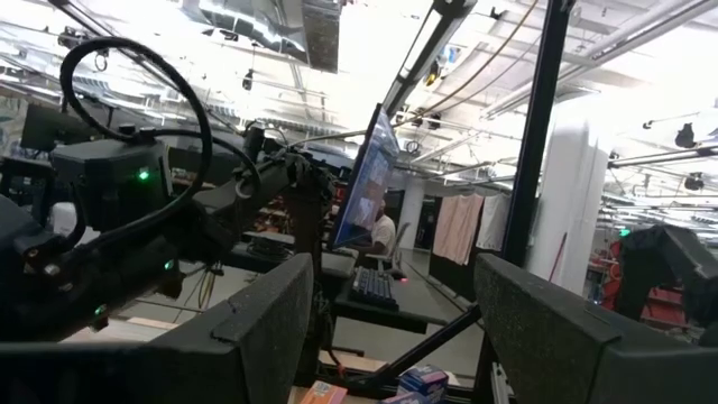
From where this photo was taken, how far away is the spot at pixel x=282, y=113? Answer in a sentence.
The distance from the camera to the spot at pixel x=282, y=113 comes out to 17.7 feet.
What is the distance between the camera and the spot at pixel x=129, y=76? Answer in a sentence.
The distance from the camera to the spot at pixel x=129, y=76 comes out to 16.3 feet.
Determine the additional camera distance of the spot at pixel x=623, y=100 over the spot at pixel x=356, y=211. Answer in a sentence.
The range offset of the spot at pixel x=623, y=100 beyond the spot at pixel x=356, y=211 is 9.8 feet.
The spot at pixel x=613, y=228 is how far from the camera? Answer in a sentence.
The distance from the camera to the spot at pixel x=613, y=228 comes out to 17.4 feet.
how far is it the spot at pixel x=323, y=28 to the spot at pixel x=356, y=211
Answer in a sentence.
The spot at pixel x=356, y=211 lies at a distance from the spot at pixel x=323, y=28 of about 9.6 feet.
